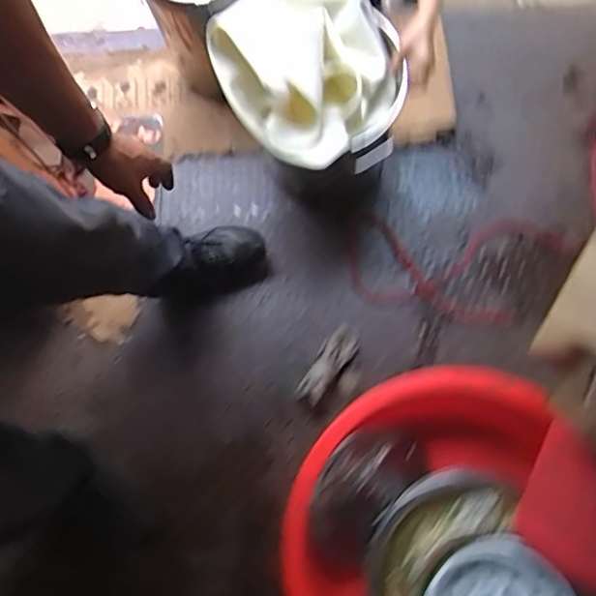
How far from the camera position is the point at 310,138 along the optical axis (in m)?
0.952

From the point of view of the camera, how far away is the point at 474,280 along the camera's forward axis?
119.2cm

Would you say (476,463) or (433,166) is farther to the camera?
(433,166)

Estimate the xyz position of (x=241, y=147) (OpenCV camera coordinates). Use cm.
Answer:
(-13.5, -35.9, 129.2)

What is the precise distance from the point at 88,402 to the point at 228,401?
29.4 cm

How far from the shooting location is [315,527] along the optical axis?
3.410 ft

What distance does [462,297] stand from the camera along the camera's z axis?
1182mm

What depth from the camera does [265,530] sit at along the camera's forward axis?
3.543 ft

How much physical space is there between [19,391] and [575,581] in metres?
1.048

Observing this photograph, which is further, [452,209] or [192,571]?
[452,209]

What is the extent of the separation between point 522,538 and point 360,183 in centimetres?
79.2

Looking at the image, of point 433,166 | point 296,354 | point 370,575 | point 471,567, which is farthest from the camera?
point 433,166

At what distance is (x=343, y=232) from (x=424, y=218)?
189mm

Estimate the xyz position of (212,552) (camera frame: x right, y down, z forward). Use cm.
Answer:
(-17.0, 50.5, 107.2)

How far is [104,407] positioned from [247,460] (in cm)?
32.1

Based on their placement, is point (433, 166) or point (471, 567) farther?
point (433, 166)

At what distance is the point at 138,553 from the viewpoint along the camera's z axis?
3.523 feet

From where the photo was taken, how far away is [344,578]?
0.993m

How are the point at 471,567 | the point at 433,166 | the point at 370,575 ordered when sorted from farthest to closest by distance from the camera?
1. the point at 433,166
2. the point at 370,575
3. the point at 471,567

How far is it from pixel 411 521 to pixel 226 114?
1.004m

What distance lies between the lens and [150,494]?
45.02 inches

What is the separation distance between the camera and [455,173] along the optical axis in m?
1.283

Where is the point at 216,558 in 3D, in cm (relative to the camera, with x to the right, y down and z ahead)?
(-16.1, 51.3, 106.4)
